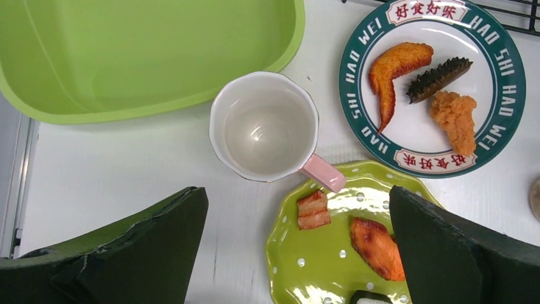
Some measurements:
With pixel rows counted downward from the top edge, which has the larger row number, the pink cup or the pink handle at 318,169? the pink handle
Rejecting the object shown lower in the frame, which of the pink handle or the pink cup would be chosen? the pink cup
The lime-green tub at 115,46 would fall on which page of a book spread, right or left, if the image is printed as-is? left
